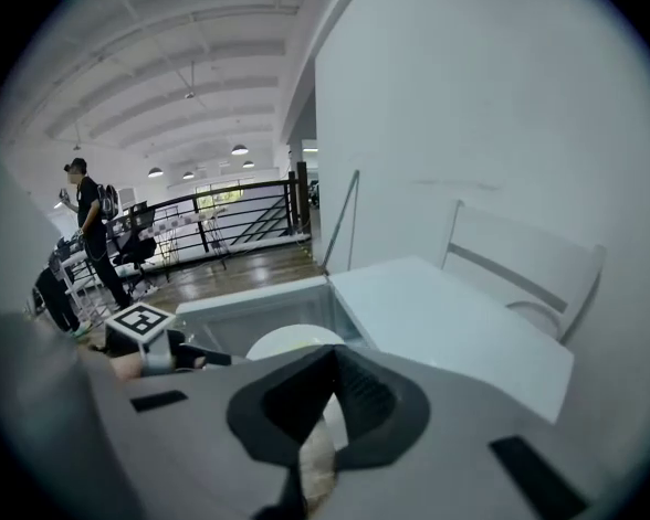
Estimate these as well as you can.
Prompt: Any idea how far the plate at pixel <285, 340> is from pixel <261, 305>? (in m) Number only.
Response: 0.100

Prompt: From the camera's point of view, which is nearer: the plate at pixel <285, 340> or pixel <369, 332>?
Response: pixel <369, 332>

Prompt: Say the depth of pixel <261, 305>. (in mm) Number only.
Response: 336

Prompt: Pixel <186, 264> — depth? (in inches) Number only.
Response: 89.7

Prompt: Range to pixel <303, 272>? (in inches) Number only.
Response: 77.5

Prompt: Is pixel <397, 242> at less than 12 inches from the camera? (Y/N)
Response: N.

